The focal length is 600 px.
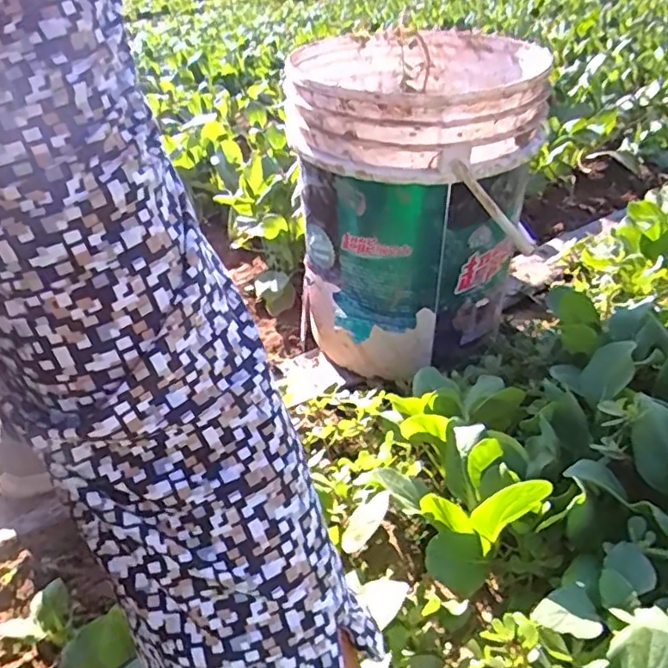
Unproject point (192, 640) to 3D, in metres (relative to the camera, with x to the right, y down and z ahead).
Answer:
(-0.053, 0.116, 0.227)

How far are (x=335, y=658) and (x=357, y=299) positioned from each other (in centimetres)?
50.7

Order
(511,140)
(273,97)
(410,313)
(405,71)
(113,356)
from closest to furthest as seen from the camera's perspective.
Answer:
(113,356) < (511,140) < (410,313) < (405,71) < (273,97)

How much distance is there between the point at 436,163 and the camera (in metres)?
0.584

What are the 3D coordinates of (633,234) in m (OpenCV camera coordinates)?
(0.404, -0.134, 0.809)

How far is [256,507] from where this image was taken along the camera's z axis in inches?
8.96

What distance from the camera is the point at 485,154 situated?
589 millimetres

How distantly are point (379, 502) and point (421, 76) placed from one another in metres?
0.600

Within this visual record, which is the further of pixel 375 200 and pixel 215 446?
pixel 375 200

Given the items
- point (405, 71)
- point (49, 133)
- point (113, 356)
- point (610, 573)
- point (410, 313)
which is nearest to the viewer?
point (49, 133)

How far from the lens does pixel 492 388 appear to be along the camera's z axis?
0.550 m

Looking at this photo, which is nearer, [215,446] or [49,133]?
[49,133]

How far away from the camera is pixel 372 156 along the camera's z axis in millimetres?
594

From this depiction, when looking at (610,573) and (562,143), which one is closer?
(610,573)

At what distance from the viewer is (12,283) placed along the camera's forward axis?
0.660ft

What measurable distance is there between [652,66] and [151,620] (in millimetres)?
2042

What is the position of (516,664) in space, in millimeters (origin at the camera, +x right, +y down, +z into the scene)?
(114, 206, 375)

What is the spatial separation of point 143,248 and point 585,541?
13.62 inches

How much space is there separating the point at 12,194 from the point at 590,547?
39.0cm

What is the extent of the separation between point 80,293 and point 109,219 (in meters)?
0.027

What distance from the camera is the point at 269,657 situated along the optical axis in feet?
0.736

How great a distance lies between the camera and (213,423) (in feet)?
0.746

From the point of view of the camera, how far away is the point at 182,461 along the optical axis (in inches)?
9.00
